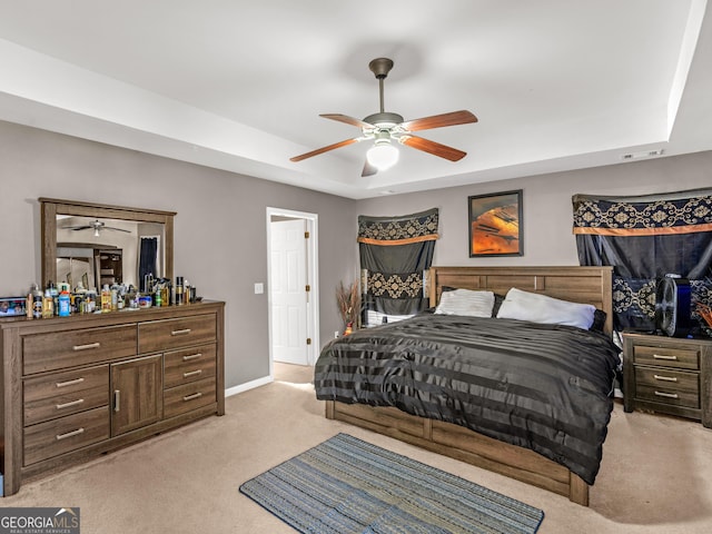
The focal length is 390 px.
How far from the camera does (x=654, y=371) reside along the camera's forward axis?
3416 mm

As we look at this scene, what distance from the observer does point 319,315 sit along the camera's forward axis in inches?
209

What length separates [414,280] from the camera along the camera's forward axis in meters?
5.42

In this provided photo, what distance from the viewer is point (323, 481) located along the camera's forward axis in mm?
2457

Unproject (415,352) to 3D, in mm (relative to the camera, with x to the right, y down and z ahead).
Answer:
(447, 639, 2936)

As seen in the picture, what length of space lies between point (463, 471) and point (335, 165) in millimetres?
3559

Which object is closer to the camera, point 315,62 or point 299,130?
point 315,62

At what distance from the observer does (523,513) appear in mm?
2117

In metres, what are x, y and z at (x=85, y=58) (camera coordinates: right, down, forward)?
(-1.72, -1.33, 2.48)

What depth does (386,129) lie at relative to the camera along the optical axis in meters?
2.59

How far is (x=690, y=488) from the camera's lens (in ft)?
7.70

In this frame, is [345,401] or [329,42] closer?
[329,42]

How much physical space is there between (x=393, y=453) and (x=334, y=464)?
0.44 m

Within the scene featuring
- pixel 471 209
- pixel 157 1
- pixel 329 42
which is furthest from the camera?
pixel 471 209

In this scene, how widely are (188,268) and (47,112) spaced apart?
5.38 feet

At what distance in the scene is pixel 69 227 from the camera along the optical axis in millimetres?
2963

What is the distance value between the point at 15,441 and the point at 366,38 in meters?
3.17

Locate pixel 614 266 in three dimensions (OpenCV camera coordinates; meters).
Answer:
(2.65, -0.01, 4.00)

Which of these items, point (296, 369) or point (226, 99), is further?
point (296, 369)

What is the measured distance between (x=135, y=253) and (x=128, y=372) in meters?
1.03

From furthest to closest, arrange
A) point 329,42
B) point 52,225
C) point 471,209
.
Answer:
point 471,209, point 52,225, point 329,42

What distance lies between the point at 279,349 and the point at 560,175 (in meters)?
4.20

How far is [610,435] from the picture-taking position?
3074 mm
